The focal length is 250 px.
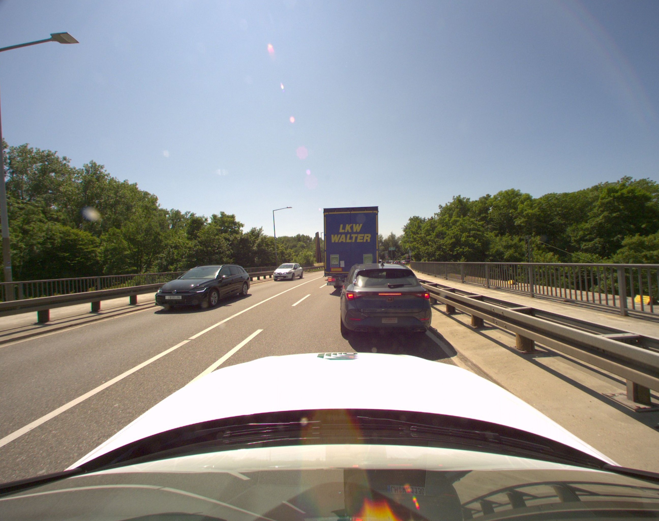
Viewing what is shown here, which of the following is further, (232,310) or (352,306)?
(232,310)

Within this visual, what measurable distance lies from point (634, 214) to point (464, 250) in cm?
3316

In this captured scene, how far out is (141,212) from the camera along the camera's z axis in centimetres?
5696

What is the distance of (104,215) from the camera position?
49.5 m

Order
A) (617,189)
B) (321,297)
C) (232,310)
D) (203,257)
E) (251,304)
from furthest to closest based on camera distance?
(617,189)
(203,257)
(321,297)
(251,304)
(232,310)

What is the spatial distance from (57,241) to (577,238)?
3323 inches

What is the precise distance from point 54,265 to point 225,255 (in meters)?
23.0

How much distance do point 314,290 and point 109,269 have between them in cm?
3579

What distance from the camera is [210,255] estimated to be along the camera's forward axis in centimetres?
3175

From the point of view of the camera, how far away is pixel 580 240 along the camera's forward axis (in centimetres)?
4962

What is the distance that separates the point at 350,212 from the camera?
1163 centimetres

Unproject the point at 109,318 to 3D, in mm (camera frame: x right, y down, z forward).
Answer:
(-6455, 1681, 7104)

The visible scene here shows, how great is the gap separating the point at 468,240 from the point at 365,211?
122ft

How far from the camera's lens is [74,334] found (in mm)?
5602

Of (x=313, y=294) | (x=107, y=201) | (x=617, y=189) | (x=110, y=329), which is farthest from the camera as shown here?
(x=107, y=201)

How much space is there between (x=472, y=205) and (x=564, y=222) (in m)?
18.6

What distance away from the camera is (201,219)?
32.6 m

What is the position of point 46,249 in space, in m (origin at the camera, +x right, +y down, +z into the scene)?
(-35.27, -1.19, 30.27)

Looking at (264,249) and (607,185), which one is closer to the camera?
(264,249)

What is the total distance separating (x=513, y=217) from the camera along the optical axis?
6135 cm

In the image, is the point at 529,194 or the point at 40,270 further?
the point at 529,194

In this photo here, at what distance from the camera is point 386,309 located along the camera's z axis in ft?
13.7

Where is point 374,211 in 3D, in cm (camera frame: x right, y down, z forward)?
(186, -219, 1148)
